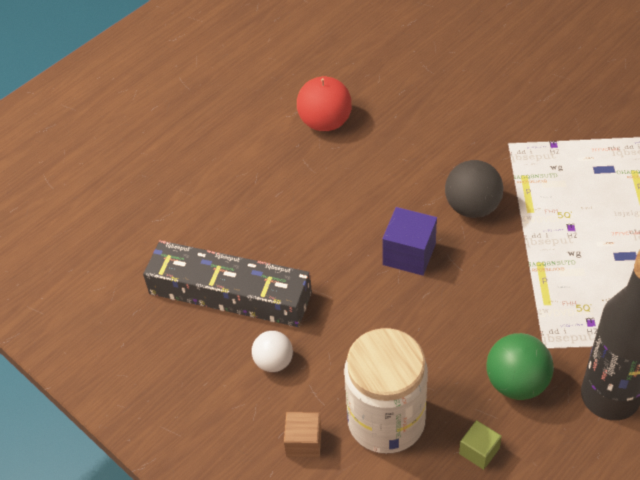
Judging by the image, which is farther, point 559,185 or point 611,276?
point 559,185

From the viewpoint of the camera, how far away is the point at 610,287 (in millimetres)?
1151

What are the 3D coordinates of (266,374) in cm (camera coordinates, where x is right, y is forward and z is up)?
(-5.6, 110.6, -14.2)

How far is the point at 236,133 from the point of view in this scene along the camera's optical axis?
132.8cm

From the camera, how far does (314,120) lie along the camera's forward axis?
50.59 inches

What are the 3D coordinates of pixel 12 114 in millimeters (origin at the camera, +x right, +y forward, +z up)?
(-402, 1371, 164)

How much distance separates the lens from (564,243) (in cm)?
119.2

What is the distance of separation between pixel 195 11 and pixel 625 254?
2.264ft

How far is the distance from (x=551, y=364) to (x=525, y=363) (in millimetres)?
33

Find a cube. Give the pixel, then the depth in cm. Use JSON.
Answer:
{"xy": [480, 444], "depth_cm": 101.1}

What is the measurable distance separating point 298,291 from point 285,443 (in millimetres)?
175

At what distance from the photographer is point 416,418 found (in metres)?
1.004

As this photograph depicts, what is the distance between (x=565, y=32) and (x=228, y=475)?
2.501 feet

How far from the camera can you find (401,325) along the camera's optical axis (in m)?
1.135

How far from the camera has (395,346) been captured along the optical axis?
3.219 ft

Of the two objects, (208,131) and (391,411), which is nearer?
(391,411)

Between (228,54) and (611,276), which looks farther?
(228,54)

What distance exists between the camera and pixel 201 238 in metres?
1.225
